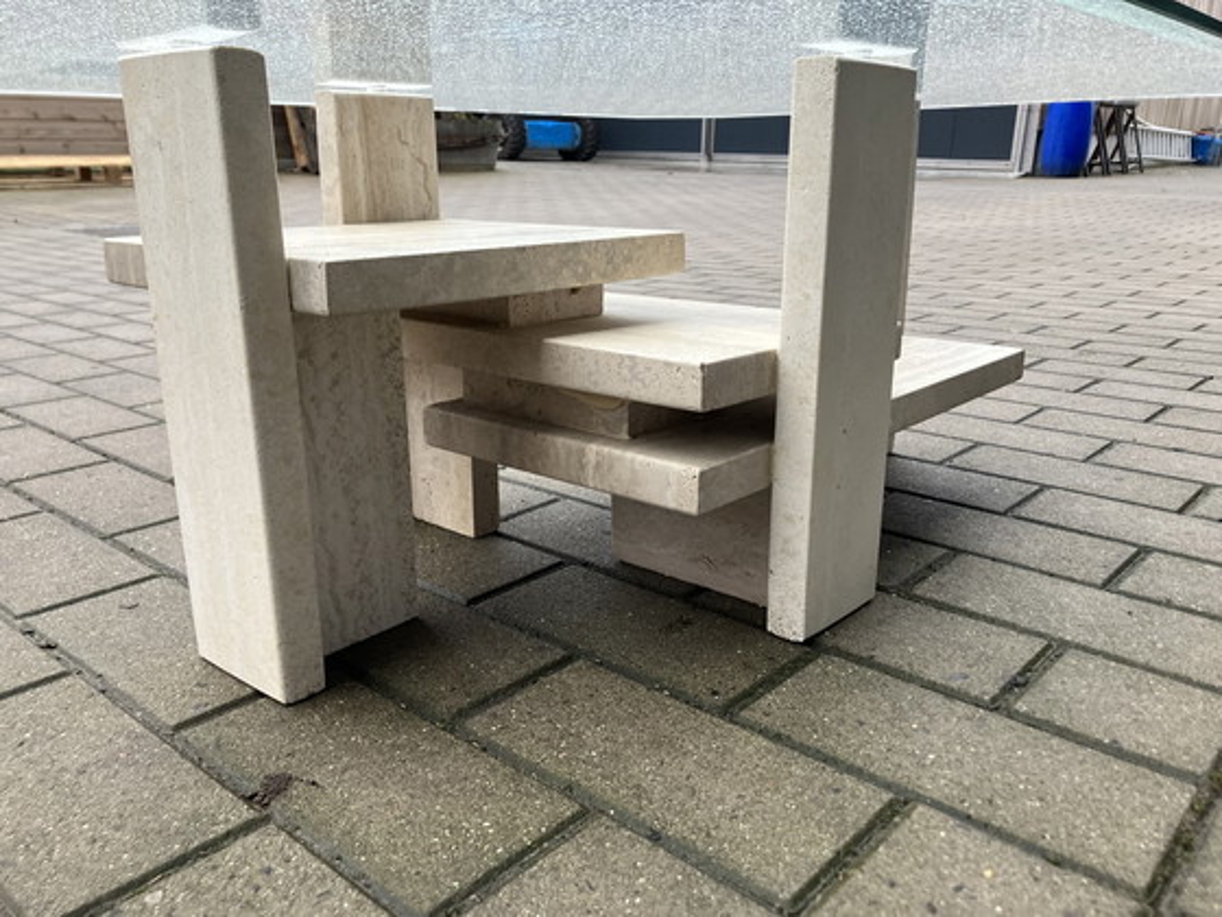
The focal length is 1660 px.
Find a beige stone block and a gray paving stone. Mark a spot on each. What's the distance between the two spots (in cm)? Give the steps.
Beige stone block: at (228, 363), depth ≈ 86.2 cm
Gray paving stone: at (980, 767), depth ≈ 85.3 cm
Gap across the image ≈ 44.2 cm
Depth gap = 86.2 - 85.3 = 0.9 cm
Straight-line distance = √(gap across the image² + depth gap²) = √(44.2² + 0.9²) = 44.2 cm
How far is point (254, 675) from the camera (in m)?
0.92
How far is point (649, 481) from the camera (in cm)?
92.9
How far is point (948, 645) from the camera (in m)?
0.98
